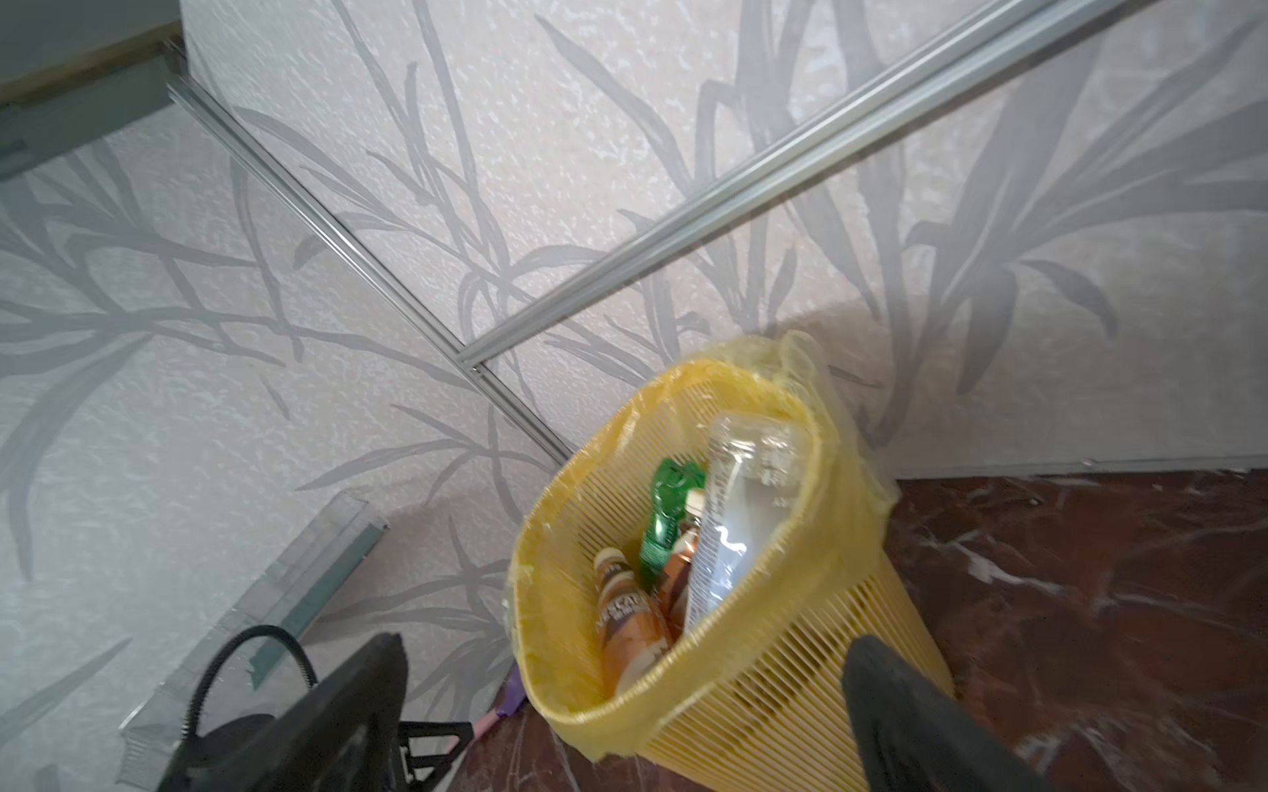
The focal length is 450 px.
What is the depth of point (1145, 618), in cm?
33.3
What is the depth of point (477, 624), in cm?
85.3
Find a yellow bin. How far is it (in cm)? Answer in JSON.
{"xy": [733, 713], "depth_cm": 25.7}
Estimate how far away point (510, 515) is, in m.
0.925
